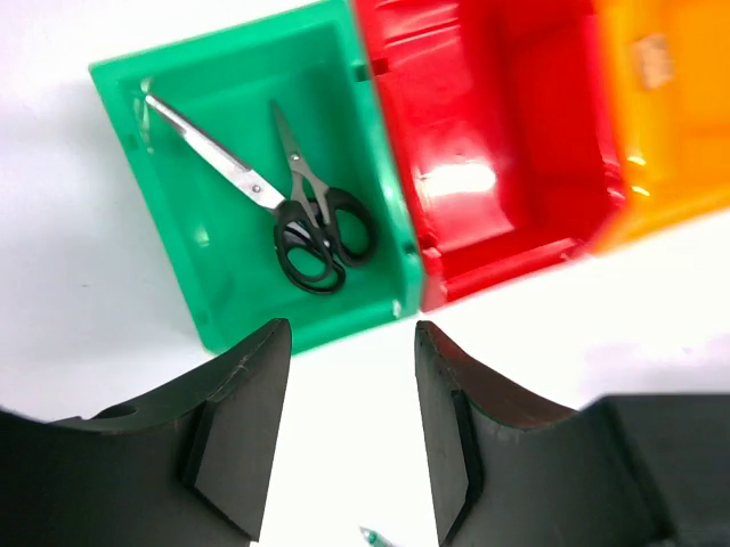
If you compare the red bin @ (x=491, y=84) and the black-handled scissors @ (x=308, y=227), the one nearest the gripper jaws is the black-handled scissors.
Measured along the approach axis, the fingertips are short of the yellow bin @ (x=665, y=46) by 22 cm.
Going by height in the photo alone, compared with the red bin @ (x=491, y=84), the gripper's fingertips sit lower.
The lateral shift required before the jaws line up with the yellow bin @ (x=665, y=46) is 20 cm right.
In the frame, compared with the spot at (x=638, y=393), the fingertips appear higher.
